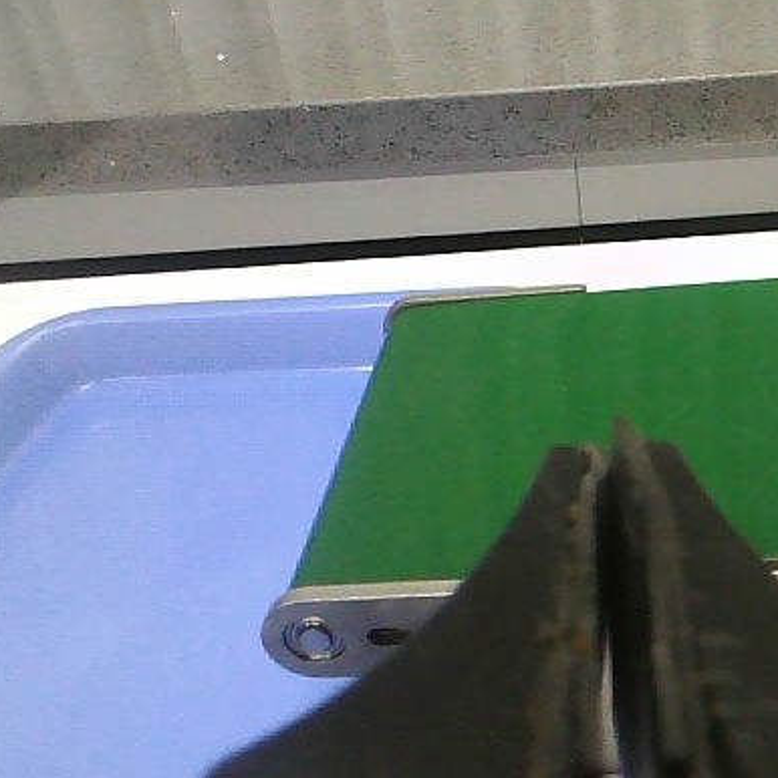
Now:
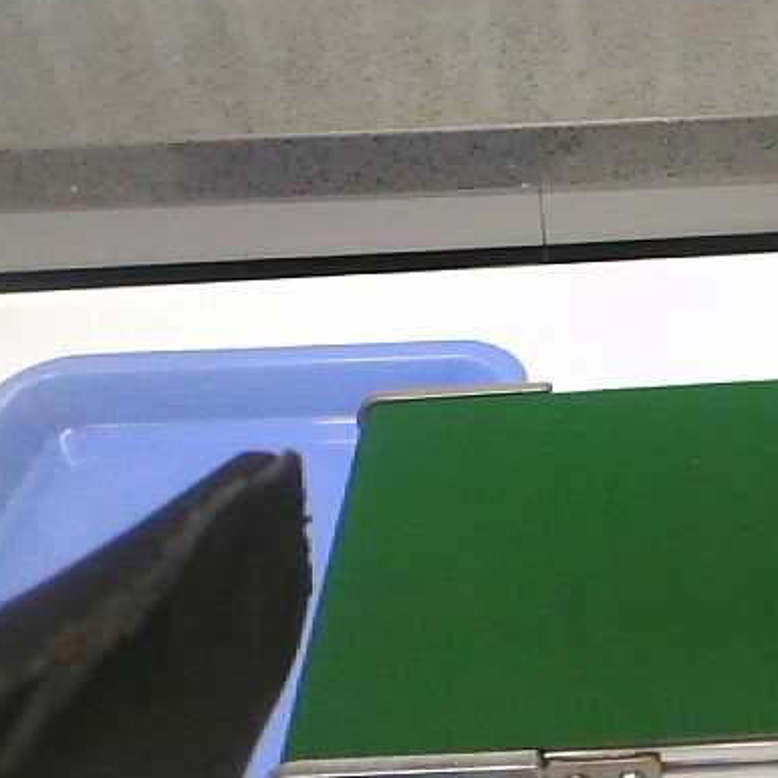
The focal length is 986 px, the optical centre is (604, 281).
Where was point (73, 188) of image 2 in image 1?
[110, 164]
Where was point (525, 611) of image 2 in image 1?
hidden
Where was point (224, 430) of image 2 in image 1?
[239, 380]
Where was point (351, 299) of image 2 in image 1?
[383, 274]
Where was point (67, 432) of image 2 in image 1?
[86, 386]
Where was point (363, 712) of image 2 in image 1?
[380, 550]
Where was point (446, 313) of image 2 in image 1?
[479, 282]
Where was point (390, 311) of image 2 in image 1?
[421, 283]
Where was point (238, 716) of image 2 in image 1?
on the gripper
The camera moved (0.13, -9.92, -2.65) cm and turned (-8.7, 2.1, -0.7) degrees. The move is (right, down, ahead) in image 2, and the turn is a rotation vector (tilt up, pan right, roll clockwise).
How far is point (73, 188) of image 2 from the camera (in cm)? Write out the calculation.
Same point in image 1: (110, 164)
Lens distortion: small
Without the rotation = (110, 164) rotated by (8.7, -2.1, 0.7) degrees = (50, -2)
Shift in y = -2 - 188 = -190 px
Pixels from centre = -2 - 281 = -283 px
Depth = (focal length * move down - pixels from centre * move ahead) / shift = (986 * (-9.92) - (-283) * (-2.65)) / (-190) = (-9781.12 - 749.95) / (-190) = -10531.07 / (-190) = 55.4 cm
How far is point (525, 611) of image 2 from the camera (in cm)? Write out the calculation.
Same point in image 1: hidden, so can't triangulate
Depth: about 32.6 cm
